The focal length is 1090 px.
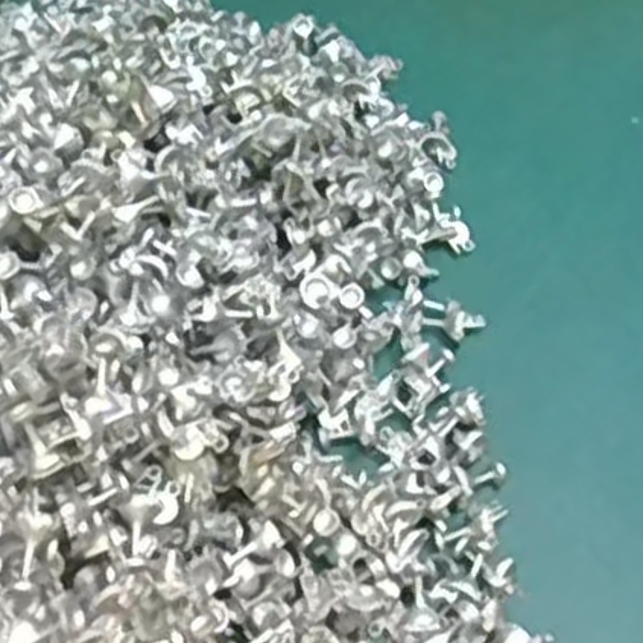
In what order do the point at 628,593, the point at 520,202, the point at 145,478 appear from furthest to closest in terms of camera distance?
the point at 520,202 → the point at 628,593 → the point at 145,478

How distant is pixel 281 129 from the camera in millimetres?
283

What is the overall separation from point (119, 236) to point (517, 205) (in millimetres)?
131

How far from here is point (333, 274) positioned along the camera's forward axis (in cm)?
28.8

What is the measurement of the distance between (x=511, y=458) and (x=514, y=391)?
0.020 metres

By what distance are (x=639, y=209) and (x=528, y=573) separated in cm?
12.5

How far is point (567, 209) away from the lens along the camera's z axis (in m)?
0.332

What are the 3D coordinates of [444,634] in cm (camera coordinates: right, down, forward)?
(2.8, 6.9, 25.4)

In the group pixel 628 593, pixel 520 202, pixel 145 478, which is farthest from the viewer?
pixel 520 202

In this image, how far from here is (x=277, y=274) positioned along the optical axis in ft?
0.953

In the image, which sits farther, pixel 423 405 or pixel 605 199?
pixel 605 199

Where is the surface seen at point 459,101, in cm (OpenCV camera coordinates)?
(4.6, -7.3, 35.3)

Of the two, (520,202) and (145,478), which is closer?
(145,478)

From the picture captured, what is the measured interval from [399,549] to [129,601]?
2.69 inches

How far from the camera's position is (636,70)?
1.192 ft

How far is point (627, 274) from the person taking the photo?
32.1 cm

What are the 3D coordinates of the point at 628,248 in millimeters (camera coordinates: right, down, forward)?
(93, -22, 325)

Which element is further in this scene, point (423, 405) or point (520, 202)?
point (520, 202)

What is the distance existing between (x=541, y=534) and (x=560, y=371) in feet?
0.154

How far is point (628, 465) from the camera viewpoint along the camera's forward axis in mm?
284

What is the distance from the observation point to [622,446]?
28.7 centimetres

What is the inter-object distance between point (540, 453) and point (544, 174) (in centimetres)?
9.8

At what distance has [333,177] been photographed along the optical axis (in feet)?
0.994
